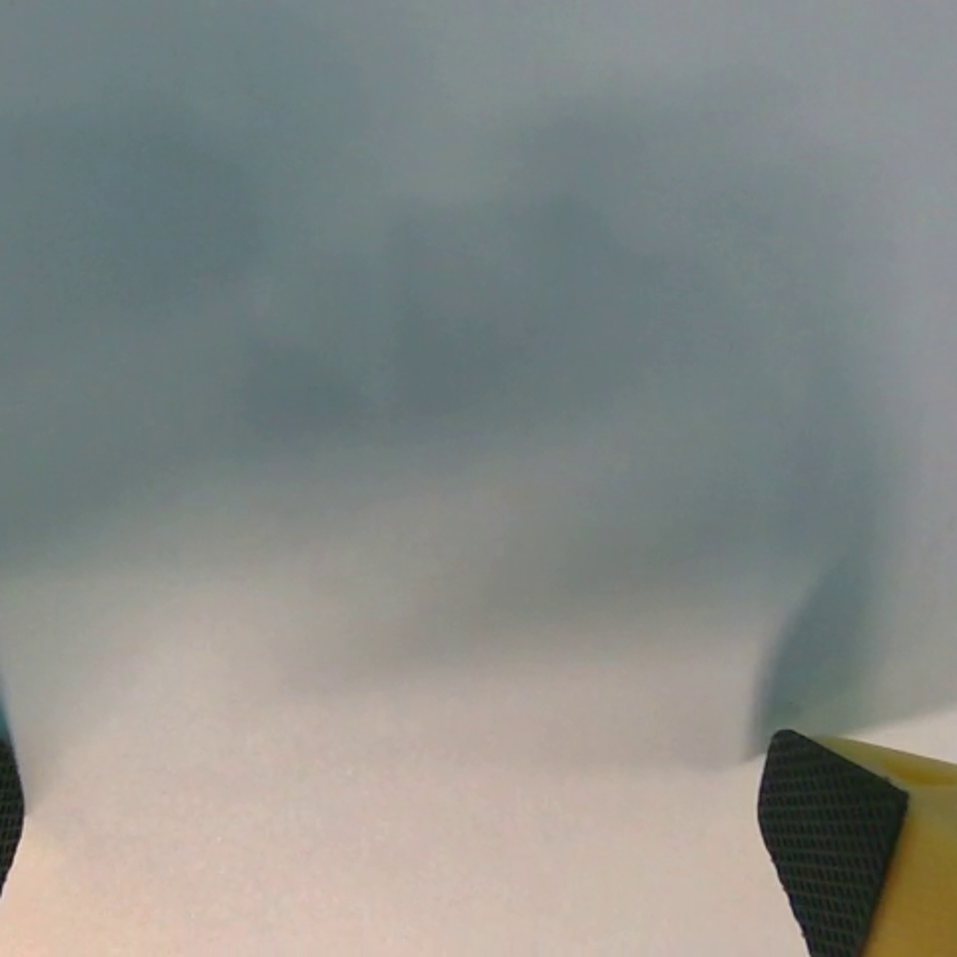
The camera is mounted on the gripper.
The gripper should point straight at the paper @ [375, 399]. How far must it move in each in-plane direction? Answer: left 0.2 centimetres, then up 4.3 centimetres
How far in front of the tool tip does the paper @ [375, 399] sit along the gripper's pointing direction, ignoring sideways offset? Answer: 1.2 centimetres
